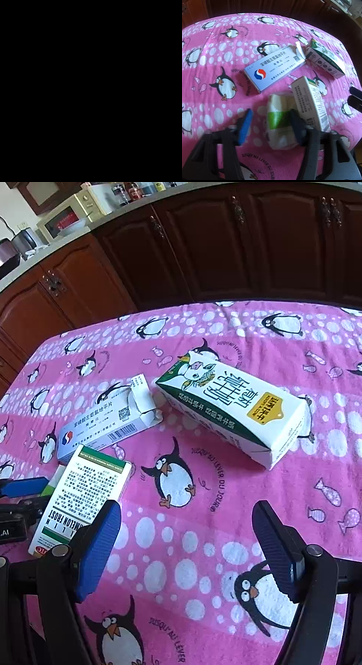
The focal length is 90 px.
[INFO] the spot at pixel (260,27) camera range: 18.5 centimetres
[INFO] the milk carton near (325,60) camera range: 15.8 centimetres
[INFO] the white-and-green tissue pack near (280,122) camera range: 10.2 centimetres
[INFO] the pink penguin cloth near (202,69) camera range: 12.6 centimetres
[INFO] the blue-and-white medicine box near (274,69) camera range: 13.5 centimetres
[INFO] the spot at pixel (311,126) camera range: 7.8 centimetres
[INFO] distance camera to the spot at pixel (204,81): 12.2 centimetres
